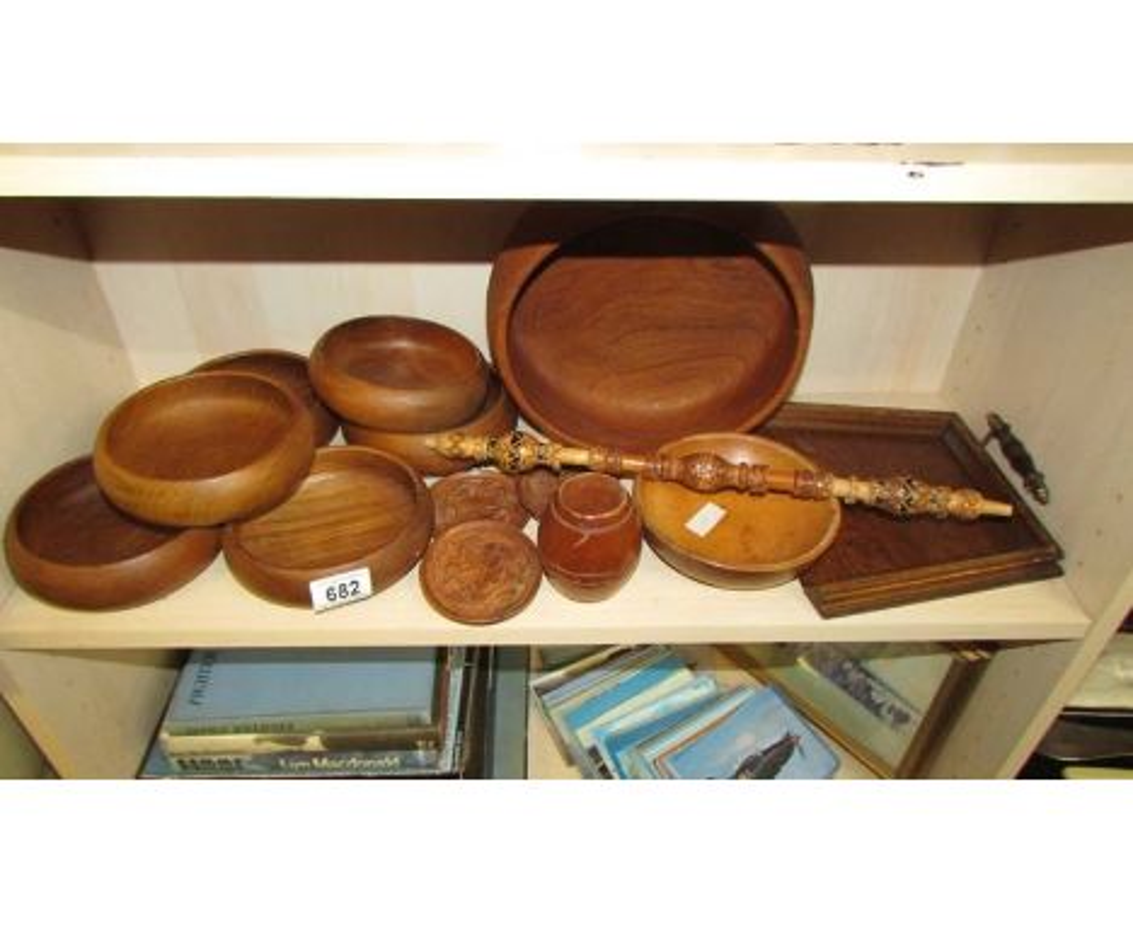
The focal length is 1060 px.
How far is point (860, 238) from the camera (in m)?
0.864
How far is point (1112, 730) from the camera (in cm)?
91.4
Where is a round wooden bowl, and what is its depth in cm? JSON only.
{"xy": [650, 320], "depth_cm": 86.6}
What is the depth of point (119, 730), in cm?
89.3
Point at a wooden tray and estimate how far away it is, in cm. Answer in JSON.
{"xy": [913, 543], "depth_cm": 78.8}
